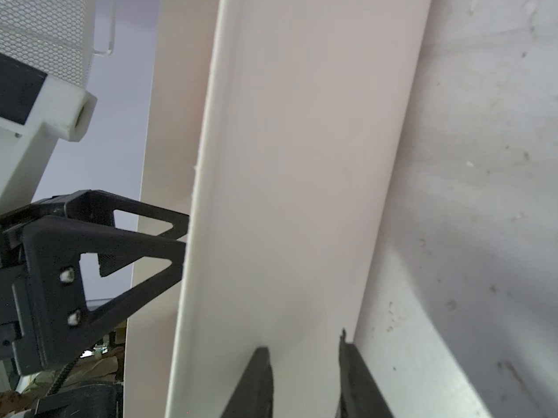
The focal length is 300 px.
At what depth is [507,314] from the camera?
8.2 cm

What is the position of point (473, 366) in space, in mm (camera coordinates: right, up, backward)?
(61, -46, -90)

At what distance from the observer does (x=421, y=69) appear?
10.8 cm

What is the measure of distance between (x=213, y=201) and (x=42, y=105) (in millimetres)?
164

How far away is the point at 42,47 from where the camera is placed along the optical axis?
23.9 cm

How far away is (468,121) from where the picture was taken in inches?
3.62

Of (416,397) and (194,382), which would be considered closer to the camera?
(194,382)

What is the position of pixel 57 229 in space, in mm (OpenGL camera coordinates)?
(-107, -9, -153)

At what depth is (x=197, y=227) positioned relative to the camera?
6.9 cm

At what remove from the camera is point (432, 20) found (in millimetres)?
104

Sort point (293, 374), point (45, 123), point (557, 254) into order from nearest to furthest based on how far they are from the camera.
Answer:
point (557, 254), point (293, 374), point (45, 123)

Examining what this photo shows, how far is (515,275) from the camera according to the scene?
80 mm

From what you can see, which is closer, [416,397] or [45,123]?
[416,397]

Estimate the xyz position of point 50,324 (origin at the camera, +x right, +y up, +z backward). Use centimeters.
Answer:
(-10.8, -5.1, -15.4)

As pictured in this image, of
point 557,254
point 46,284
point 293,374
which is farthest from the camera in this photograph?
point 46,284

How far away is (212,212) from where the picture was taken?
7.0 cm

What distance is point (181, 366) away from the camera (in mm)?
77

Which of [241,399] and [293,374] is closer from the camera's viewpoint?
[241,399]

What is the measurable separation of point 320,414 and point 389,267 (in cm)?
6.4

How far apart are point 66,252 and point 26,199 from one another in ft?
0.181

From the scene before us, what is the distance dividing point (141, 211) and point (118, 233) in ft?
0.154

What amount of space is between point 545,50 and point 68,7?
30.3 centimetres

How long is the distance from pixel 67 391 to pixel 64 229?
0.886 ft
